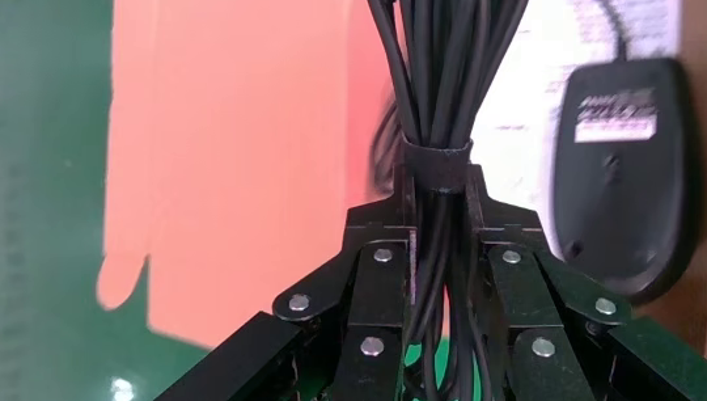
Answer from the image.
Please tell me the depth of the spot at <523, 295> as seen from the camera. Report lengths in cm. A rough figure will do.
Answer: It's about 11 centimetres away.
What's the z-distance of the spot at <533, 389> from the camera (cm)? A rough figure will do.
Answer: Depth: 8 centimetres.
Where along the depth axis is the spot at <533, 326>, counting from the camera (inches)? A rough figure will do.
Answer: Roughly 4 inches.
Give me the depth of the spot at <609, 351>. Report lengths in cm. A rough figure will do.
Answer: Roughly 10 centimetres.
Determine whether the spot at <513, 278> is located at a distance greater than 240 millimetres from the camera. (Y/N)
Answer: N.
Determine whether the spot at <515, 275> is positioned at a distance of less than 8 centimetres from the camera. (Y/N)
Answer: N.
